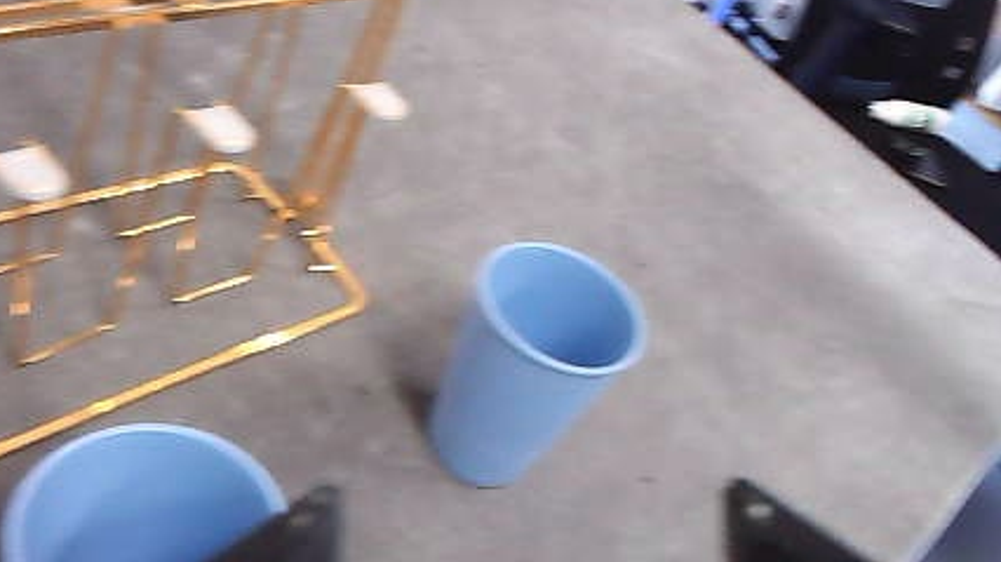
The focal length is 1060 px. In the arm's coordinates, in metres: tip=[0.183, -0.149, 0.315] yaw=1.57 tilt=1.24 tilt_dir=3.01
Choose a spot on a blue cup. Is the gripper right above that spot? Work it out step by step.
Blue cup: pixel (553, 325)
Where the gripper would land: below the picture
Error right in the picture: about 0.100 m
Error up in the picture: about 0.311 m
Picture right, in the arm's axes = (cos(yaw), sin(yaw)) = (cos(1.57), sin(1.57)) = (0.001, 1.000)
Picture up, in the arm's axes = (-sin(yaw), cos(yaw)) = (-1.000, 0.001)
Move = error right * picture right + error up * picture up = 0.100 * (0.001, 1.000) + 0.311 * (-1.000, 0.001) = (-0.311, 0.100) m
Goal = tip + move = (0.183, -0.149) + (-0.311, 0.100) = (-0.128, -0.049) m
Length of the move = sqrt((-0.311)^2 + 0.100^2) = 0.327 m
Lined up (within 0.02 m)? 0.327 >= 0.02, so no
